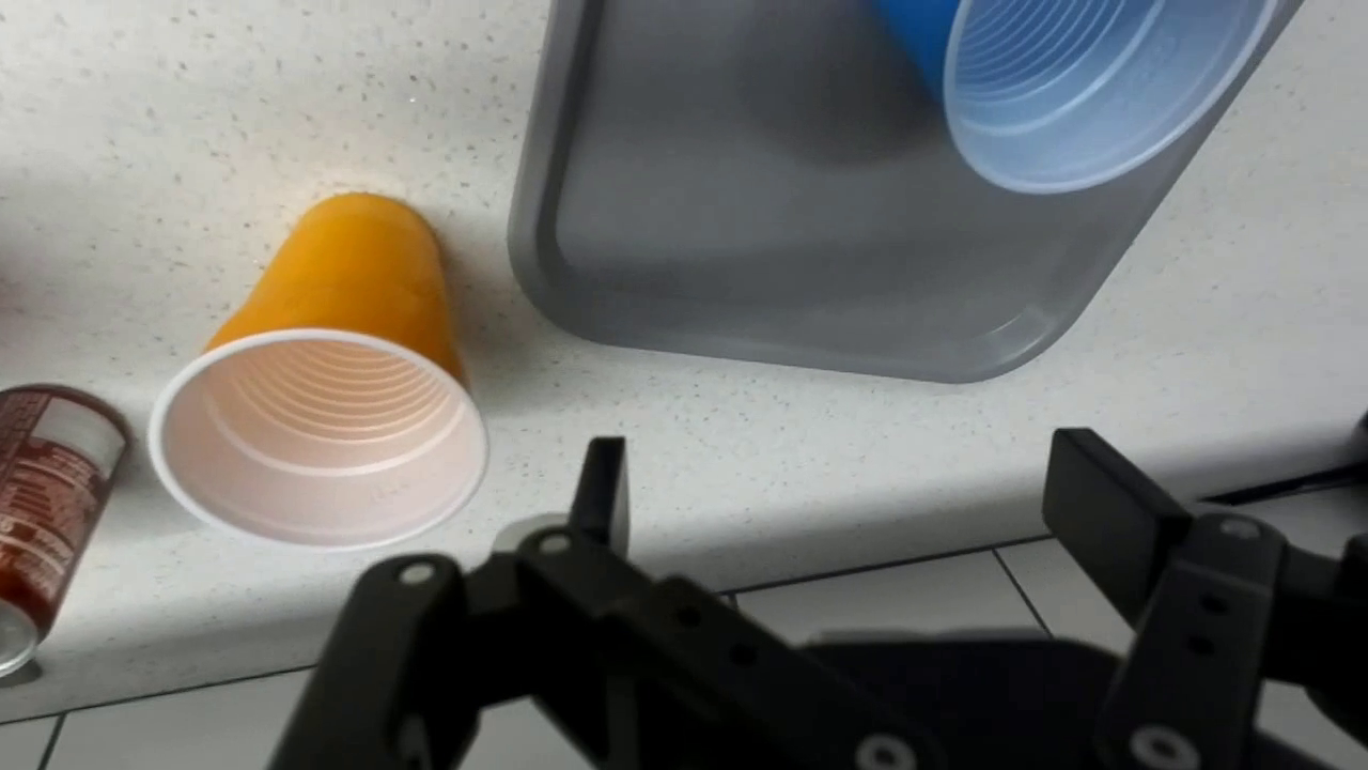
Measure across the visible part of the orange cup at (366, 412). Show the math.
Real size ≈ 8.9 cm
Endpoints: (239, 310), (471, 496)
Size in pixels = √((471 − 239)² + (496 − 310)²) = 297 px
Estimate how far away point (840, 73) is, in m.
0.32
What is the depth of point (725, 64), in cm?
30.6
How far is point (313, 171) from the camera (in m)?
0.30
